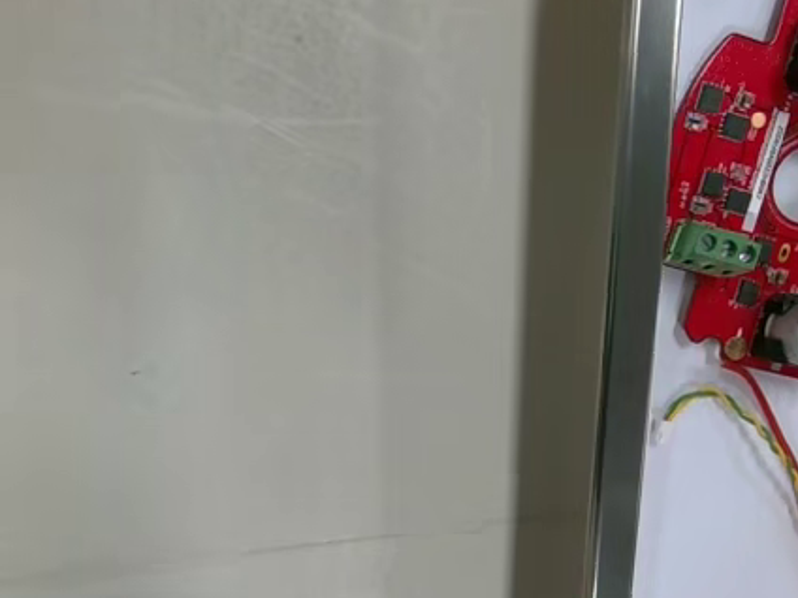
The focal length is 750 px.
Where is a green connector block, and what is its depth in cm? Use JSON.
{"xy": [704, 249], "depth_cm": 16.9}
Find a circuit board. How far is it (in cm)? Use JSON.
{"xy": [733, 132], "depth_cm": 16.5}
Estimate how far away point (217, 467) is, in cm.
16.1
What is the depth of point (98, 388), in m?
0.148
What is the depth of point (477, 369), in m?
0.173
